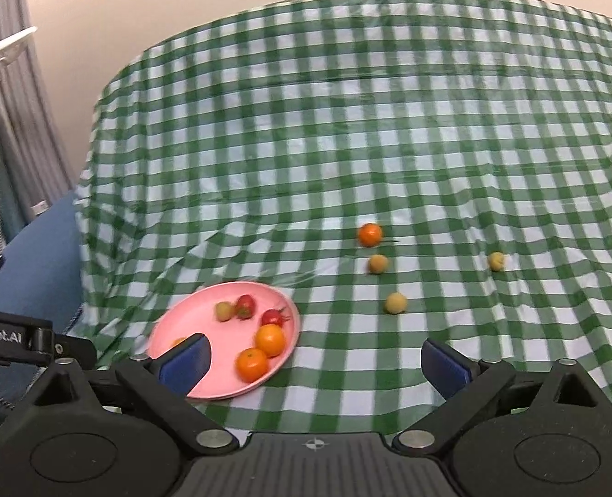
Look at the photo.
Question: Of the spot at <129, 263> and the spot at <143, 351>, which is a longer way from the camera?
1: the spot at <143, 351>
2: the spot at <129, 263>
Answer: 2

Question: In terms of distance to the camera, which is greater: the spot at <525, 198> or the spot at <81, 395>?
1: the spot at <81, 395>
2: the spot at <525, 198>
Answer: 2

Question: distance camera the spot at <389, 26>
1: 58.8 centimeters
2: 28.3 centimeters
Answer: 1

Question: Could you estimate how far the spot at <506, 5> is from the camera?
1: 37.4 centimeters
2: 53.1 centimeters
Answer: 2

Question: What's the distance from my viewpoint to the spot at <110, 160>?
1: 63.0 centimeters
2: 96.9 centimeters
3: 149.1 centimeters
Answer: 1

